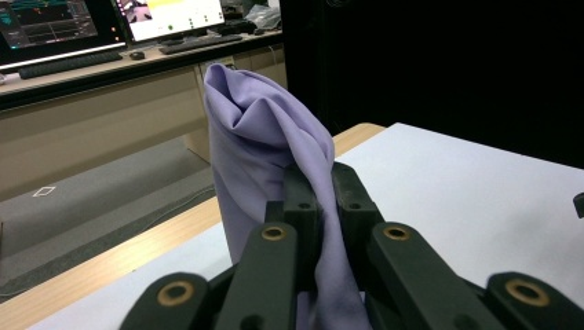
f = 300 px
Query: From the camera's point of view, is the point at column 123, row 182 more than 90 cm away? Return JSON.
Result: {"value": true}
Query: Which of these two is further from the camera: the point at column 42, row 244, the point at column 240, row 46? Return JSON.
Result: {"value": "point at column 42, row 244"}
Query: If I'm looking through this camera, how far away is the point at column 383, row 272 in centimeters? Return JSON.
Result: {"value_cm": 6}
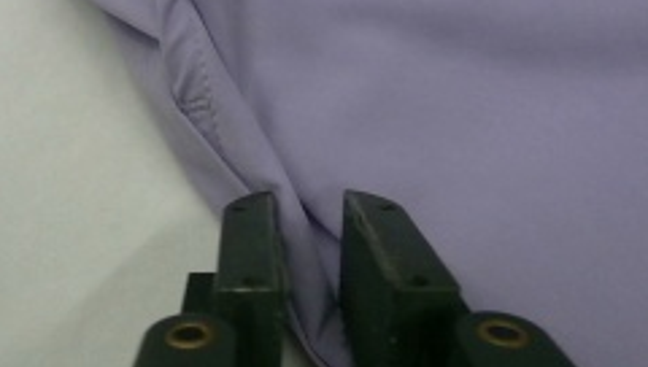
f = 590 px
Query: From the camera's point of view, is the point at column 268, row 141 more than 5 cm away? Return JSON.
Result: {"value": true}
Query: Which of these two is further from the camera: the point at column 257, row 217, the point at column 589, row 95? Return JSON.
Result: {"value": "point at column 589, row 95"}
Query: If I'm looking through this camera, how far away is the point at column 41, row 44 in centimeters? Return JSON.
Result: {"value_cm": 12}
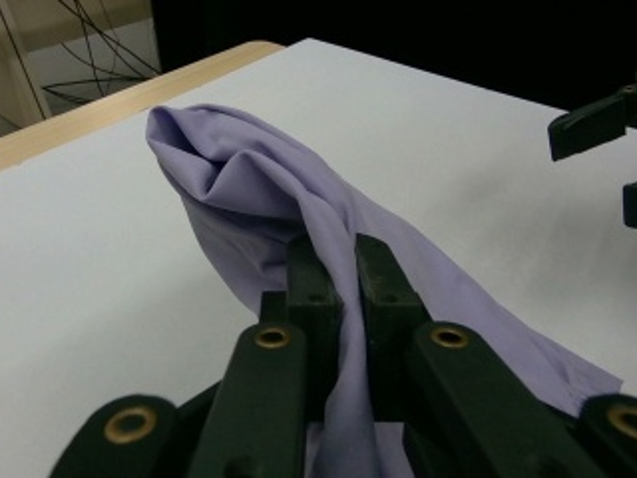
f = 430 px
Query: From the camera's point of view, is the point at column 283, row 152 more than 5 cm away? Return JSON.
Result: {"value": true}
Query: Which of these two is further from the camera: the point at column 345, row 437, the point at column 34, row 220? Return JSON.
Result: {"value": "point at column 34, row 220"}
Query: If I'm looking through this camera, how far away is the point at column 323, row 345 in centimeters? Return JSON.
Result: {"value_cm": 8}
